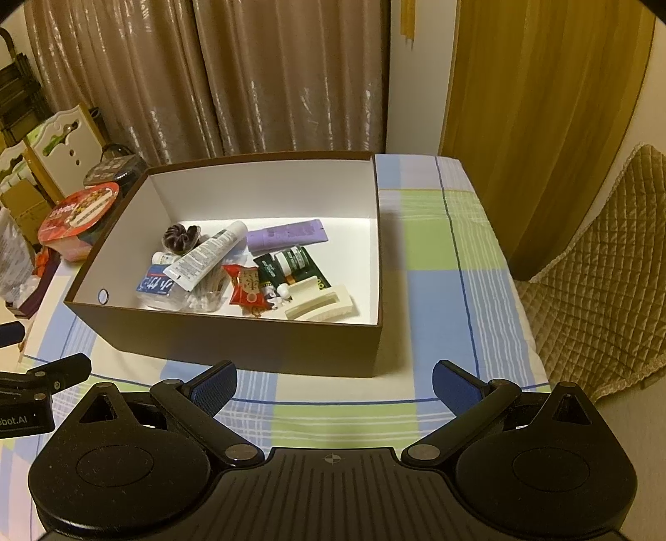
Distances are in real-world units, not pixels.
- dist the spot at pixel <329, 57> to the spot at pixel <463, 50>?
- around 90.0 cm
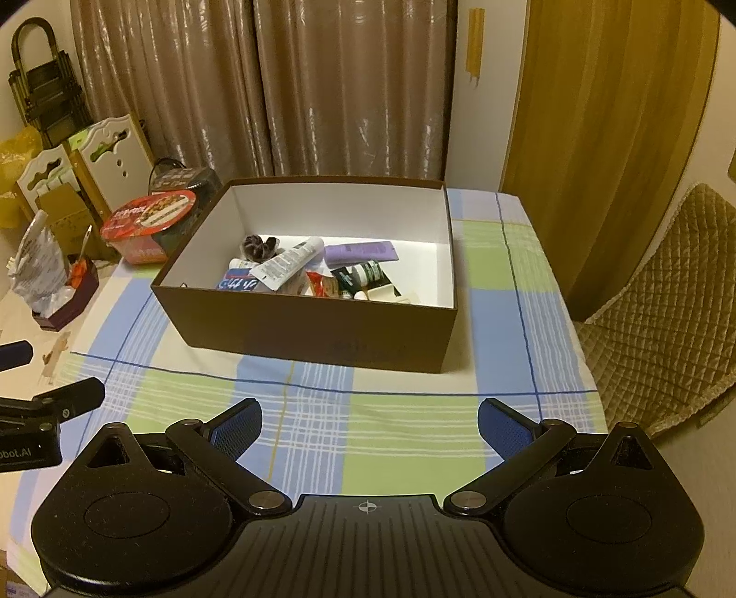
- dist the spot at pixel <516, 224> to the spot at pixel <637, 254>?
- around 52.3 cm
